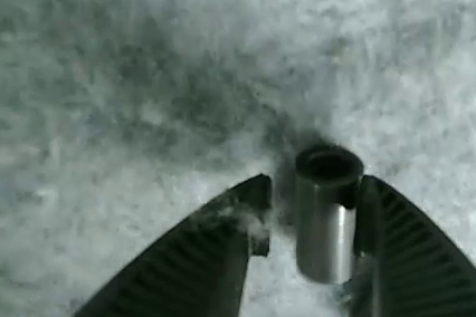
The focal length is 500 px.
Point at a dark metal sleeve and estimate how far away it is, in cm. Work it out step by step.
Pixel: (329, 213)
Edges: (329, 145), (329, 284)
Span in the image = 284 - 145 = 139 px
Real span ≈ 3.4 cm
Distance from the camera = focal length · real span / span in the image = 500 · 3.4 / 139 = 12.2 cm
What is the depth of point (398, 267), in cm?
9.5
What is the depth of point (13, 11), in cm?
11.8
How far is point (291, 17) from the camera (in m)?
0.119
